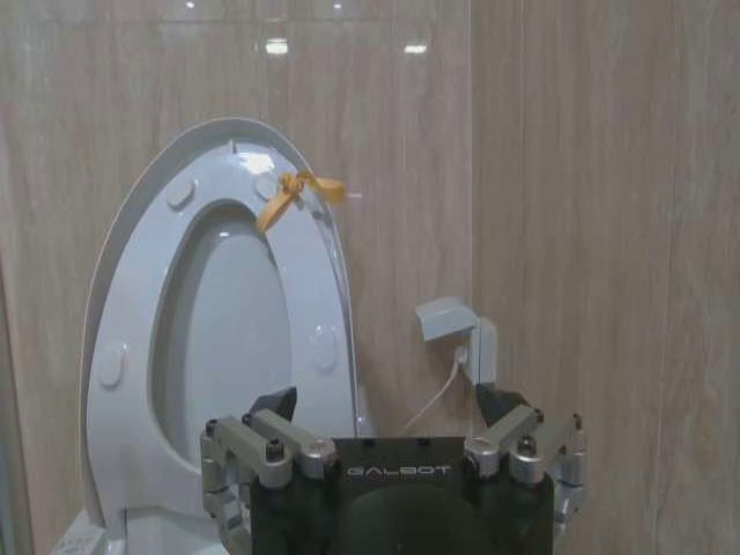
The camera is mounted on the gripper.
For pixel column 710, row 486 and the lid near column 221, row 335, whose distance to the camera is larger? Answer: the lid near column 221, row 335
What's the camera depth reading for pixel column 157, row 116? Round it. Answer: 83 cm
How far does the camera sit from pixel column 27, row 66? Round it. Answer: 80 cm
What distance is there between the lid near column 221, row 335 and pixel column 504, row 238? Round it. Answer: 53 cm
how about pixel column 305, row 263, is it farther than 100 cm from the camera
Yes or no? Answer: no
Not the pixel distance, the real one: how far is pixel column 236, row 208 from pixel column 27, row 66? Round it. Answer: 62 cm
